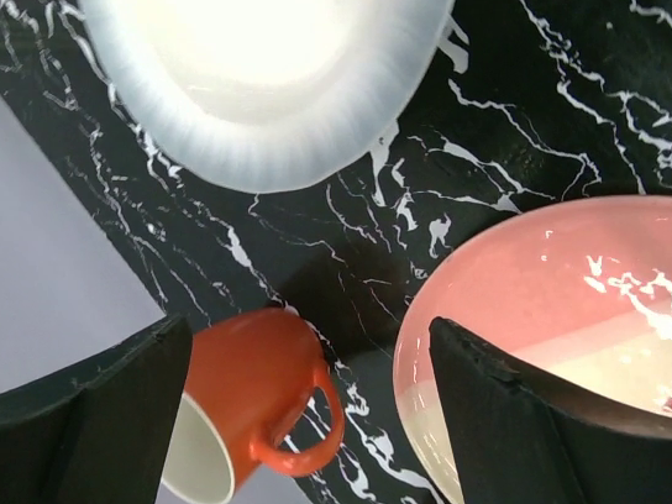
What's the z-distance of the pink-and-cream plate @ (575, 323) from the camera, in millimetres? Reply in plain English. The pink-and-cream plate @ (575, 323) is at a depth of 212 millimetres.
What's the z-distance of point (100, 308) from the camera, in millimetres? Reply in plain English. Point (100, 308) is at a depth of 397 millimetres.
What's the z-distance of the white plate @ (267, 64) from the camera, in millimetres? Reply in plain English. The white plate @ (267, 64) is at a depth of 236 millimetres.
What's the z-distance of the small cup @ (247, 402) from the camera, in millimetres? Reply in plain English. The small cup @ (247, 402) is at a depth of 235 millimetres.
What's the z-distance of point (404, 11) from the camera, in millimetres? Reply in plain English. Point (404, 11) is at a depth of 177 millimetres.
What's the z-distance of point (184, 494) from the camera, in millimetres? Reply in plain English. Point (184, 494) is at a depth of 252 millimetres.
